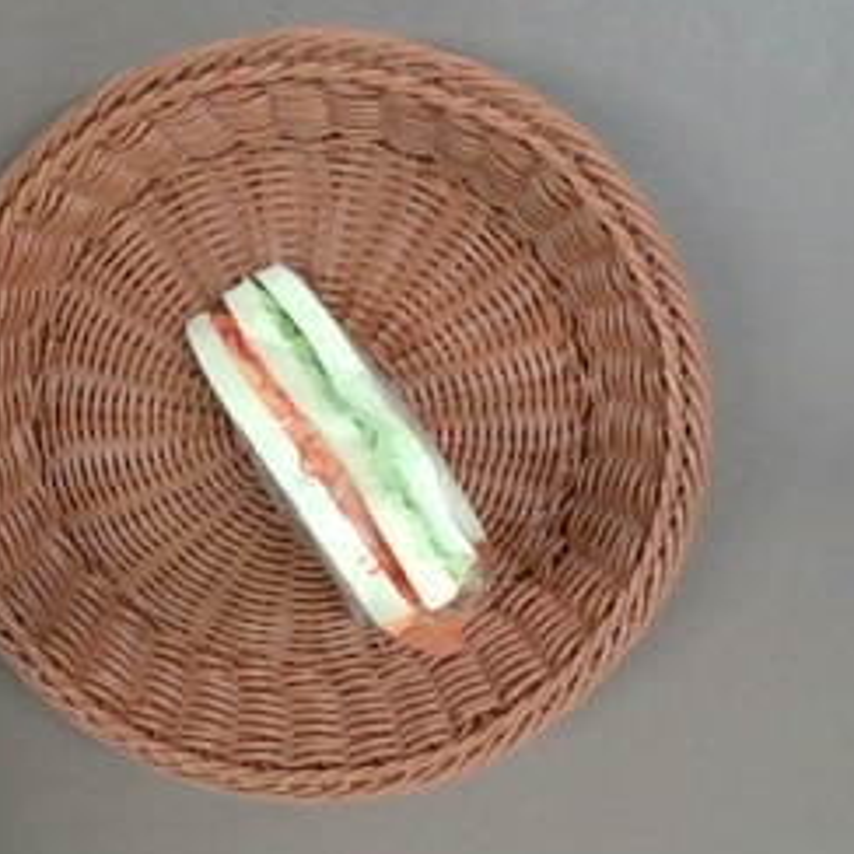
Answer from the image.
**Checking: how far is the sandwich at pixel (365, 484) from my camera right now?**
Roughly 45 centimetres

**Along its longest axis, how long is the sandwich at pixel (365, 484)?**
Roughly 15 centimetres

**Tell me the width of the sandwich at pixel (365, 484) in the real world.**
Roughly 5 centimetres

